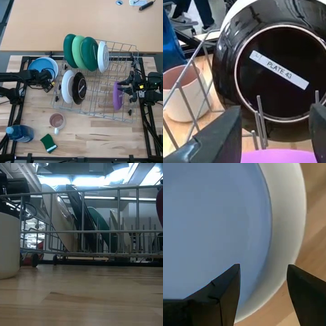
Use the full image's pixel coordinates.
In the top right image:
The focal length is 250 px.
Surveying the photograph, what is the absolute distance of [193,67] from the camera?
552 millimetres

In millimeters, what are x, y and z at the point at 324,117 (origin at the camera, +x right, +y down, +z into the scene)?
(29, 13, 90)

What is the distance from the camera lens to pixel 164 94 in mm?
489

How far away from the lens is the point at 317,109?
0.099 m

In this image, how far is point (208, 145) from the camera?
71 millimetres

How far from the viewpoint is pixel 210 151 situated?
0.068 meters

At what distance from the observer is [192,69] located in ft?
1.814

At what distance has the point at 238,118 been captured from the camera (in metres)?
0.093

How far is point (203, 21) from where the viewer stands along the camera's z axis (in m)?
3.164

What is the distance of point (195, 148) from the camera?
6.9 centimetres
